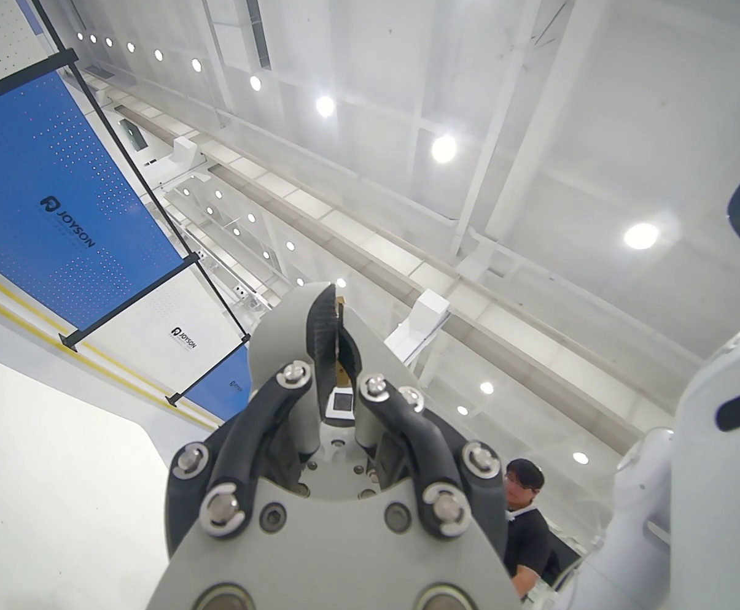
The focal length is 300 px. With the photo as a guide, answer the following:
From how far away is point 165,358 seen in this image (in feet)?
8.702

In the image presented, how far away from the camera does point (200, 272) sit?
246.6cm

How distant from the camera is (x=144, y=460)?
50.5 centimetres

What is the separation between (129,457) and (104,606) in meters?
0.302

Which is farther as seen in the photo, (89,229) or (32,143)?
(89,229)

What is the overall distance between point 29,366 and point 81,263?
733 millimetres

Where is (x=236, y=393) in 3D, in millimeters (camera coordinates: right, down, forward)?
(-1860, 1236, 3901)

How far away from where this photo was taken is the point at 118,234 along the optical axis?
5.874 feet

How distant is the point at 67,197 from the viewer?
1465 mm

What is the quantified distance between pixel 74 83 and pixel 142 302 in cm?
148.4

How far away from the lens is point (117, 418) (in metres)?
0.533

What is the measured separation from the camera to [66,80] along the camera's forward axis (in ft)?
4.057

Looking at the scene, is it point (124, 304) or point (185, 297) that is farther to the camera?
point (185, 297)

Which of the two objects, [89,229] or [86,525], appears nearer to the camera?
[86,525]

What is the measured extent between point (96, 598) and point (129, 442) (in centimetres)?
34.2

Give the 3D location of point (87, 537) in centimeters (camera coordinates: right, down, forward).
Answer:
(-32.1, 26.7, 27.4)

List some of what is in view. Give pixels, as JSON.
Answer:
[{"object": "key", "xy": [339, 299]}]

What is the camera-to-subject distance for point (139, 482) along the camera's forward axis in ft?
1.448
